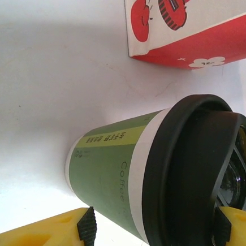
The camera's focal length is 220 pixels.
<question>How much should the hand move in the plane normal to the approach direction to point right at the red-and-white paper bag at (239, 39)? Tell me briefly.</question>
<answer>Jog 6.7 centimetres right and 6.5 centimetres up.</answer>
<question>tcp to the red-and-white paper bag at (239, 39) along the approach axis, how far
Tell me briefly.</question>
<answer>Around 11.7 centimetres to go.</answer>
